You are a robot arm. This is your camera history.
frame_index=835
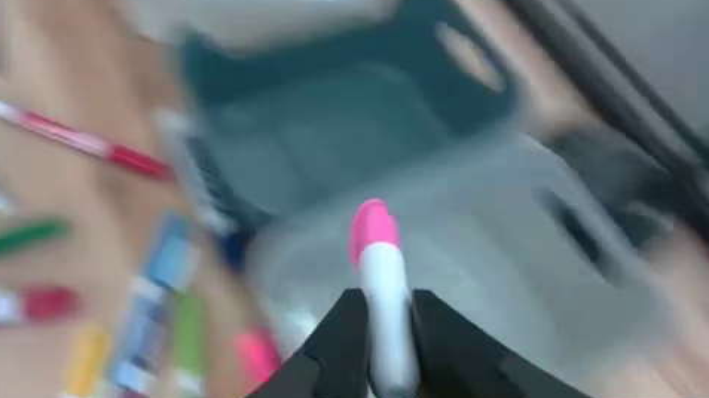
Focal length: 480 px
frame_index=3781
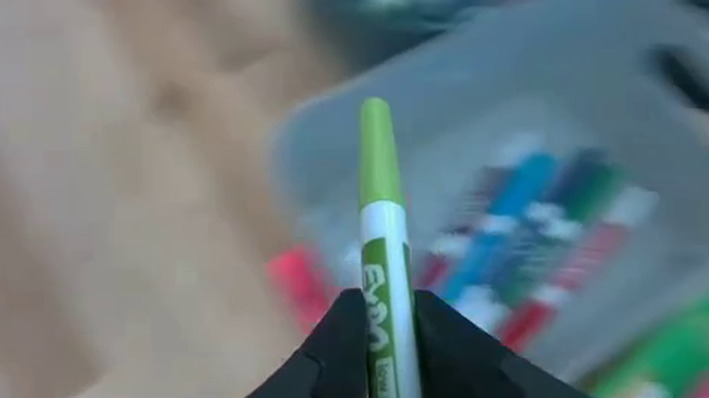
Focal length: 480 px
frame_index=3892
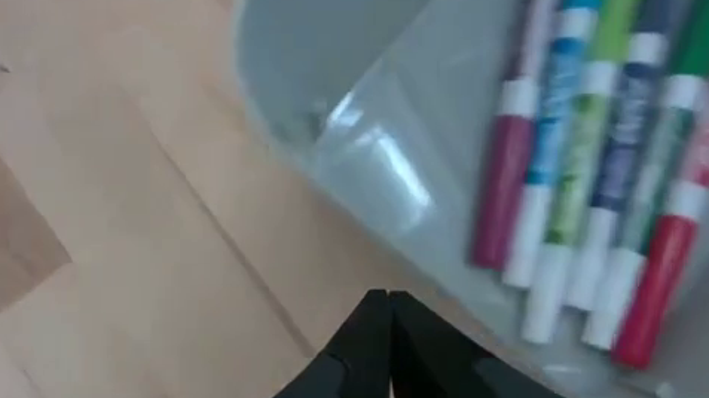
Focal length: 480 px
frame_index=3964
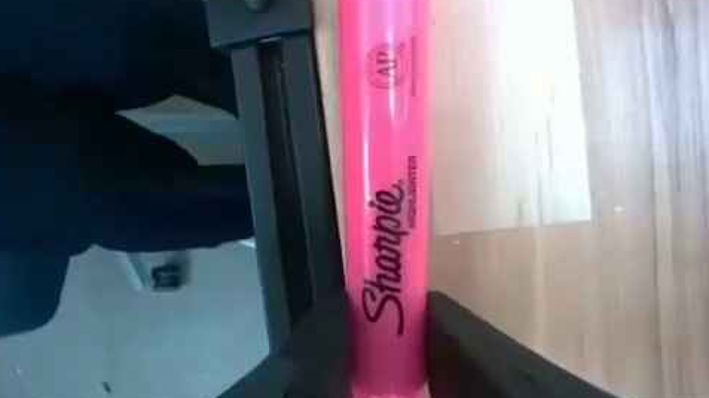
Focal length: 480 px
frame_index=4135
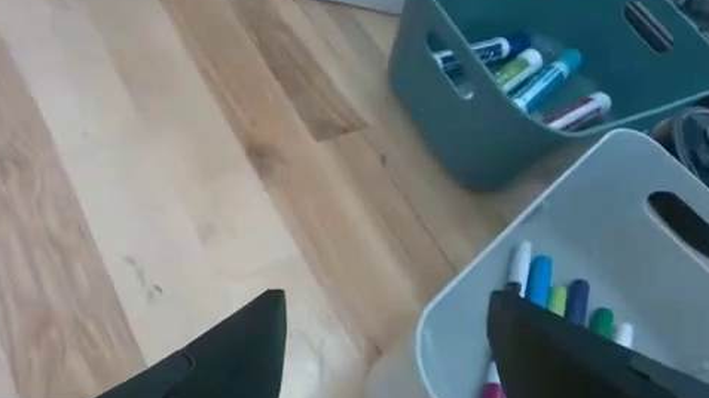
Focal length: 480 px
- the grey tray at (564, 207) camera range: 29.7 cm.
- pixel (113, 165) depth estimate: 23.9 cm.
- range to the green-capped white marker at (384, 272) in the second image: 9.4 cm.
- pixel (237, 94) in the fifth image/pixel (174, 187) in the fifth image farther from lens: Pixel (237, 94) in the fifth image.
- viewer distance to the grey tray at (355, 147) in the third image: 15.5 cm.
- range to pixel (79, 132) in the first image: 32.2 cm.
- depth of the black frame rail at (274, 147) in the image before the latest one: 10.5 cm.
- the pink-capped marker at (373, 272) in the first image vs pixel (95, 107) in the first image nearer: The pink-capped marker at (373, 272) in the first image.
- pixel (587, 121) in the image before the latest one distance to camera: 7.9 cm.
